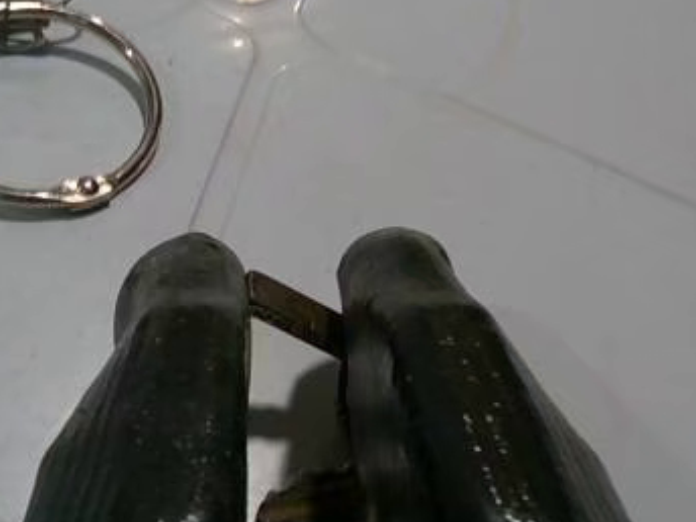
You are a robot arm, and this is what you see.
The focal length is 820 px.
Input: Where along the depth axis is the spot at (322, 51), counting from the camera (centimetres)? Just the number.
Output: 16
Input: Can you estimate how far the spot at (322, 51) is from the spot at (514, 359) (centimetres)? Just the number.
Output: 10
Input: Say which is more distant from the camera: the spot at (43, 429) or the spot at (587, 191).
Output: spot at (587, 191)
Input: Looking at this photo, is the spot at (616, 379) or the spot at (191, 255) farther from where the picture was taken?
Output: spot at (616, 379)
Input: From the camera's point of view, which is nearer: the spot at (514, 359) or the spot at (142, 225)?
Output: spot at (514, 359)
